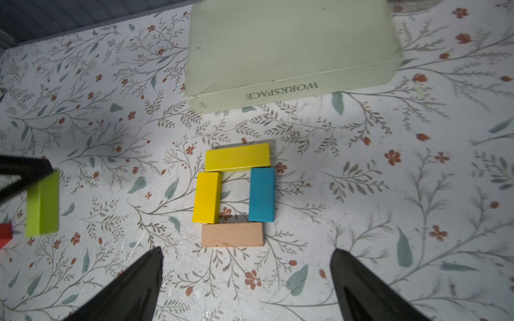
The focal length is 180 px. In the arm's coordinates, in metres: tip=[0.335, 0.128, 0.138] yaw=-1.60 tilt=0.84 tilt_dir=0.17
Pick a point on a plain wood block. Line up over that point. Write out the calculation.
Plain wood block: at (225, 234)
Going straight down, the gripper lands at: (273, 243)
Error right in the picture: about -0.055 m
Error up in the picture: about 0.008 m
Picture right, in the arm's axes = (cos(yaw), sin(yaw)) = (cos(-1.60), sin(-1.60)) = (-0.029, -1.000)
Picture up, in the arm's axes = (-sin(yaw), cos(yaw)) = (1.000, -0.029)
Move = error right * picture right + error up * picture up = -0.055 * (-0.029, -1.000) + 0.008 * (1.000, -0.029) = (0.010, 0.055) m
New position = tip + move = (0.335, 0.128) + (0.010, 0.055) = (0.345, 0.183) m
Distance to move = sqrt(0.010^2 + 0.055^2) = 0.056 m
Lined up already (within 0.02 m)? 0.056 >= 0.02, so no
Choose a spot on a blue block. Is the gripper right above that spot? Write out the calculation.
Blue block: at (261, 213)
Going straight down, the gripper lands at: (273, 243)
Error right in the picture: about -0.012 m
Error up in the picture: about 0.031 m
Picture right, in the arm's axes = (cos(yaw), sin(yaw)) = (cos(-1.60), sin(-1.60)) = (-0.029, -1.000)
Picture up, in the arm's axes = (-sin(yaw), cos(yaw)) = (1.000, -0.029)
Move = error right * picture right + error up * picture up = -0.012 * (-0.029, -1.000) + 0.031 * (1.000, -0.029) = (0.031, 0.011) m
New position = tip + move = (0.335, 0.128) + (0.031, 0.011) = (0.366, 0.139) m
Distance to move = sqrt(0.031^2 + 0.011^2) = 0.033 m
Lined up (within 0.02 m)? 0.033 >= 0.02, so no
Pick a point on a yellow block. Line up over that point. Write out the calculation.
Yellow block: at (243, 157)
Going straight down, the gripper lands at: (273, 243)
Error right in the picture: about -0.035 m
Error up in the picture: about 0.097 m
Picture right, in the arm's axes = (cos(yaw), sin(yaw)) = (cos(-1.60), sin(-1.60)) = (-0.029, -1.000)
Picture up, in the arm's axes = (-sin(yaw), cos(yaw)) = (1.000, -0.029)
Move = error right * picture right + error up * picture up = -0.035 * (-0.029, -1.000) + 0.097 * (1.000, -0.029) = (0.098, 0.032) m
New position = tip + move = (0.335, 0.128) + (0.098, 0.032) = (0.433, 0.160) m
Distance to move = sqrt(0.098^2 + 0.032^2) = 0.103 m
Lined up already (within 0.02 m)? 0.103 >= 0.02, so no
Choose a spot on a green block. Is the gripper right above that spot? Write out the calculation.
Green block: at (43, 192)
Going straight down, the gripper lands at: (273, 243)
Error right in the picture: about -0.199 m
Error up in the picture: about 0.042 m
Picture right, in the arm's axes = (cos(yaw), sin(yaw)) = (cos(-1.60), sin(-1.60)) = (-0.029, -1.000)
Picture up, in the arm's axes = (-sin(yaw), cos(yaw)) = (1.000, -0.029)
Move = error right * picture right + error up * picture up = -0.199 * (-0.029, -1.000) + 0.042 * (1.000, -0.029) = (0.048, 0.198) m
New position = tip + move = (0.335, 0.128) + (0.048, 0.198) = (0.383, 0.326) m
Distance to move = sqrt(0.048^2 + 0.198^2) = 0.204 m
Lined up (within 0.02 m)? 0.204 >= 0.02, so no
